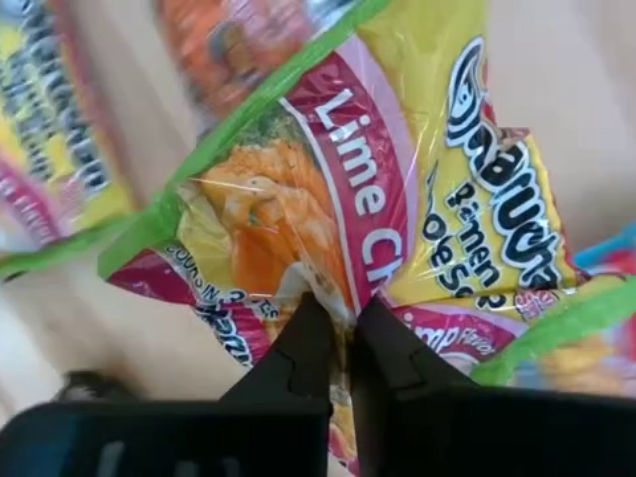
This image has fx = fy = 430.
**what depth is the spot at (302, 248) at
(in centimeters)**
9.2

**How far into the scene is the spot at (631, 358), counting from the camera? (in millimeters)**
197

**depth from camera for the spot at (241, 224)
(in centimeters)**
9.3

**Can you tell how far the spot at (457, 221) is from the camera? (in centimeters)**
11.6

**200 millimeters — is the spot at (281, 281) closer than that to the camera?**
yep

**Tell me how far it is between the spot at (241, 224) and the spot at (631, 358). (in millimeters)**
195

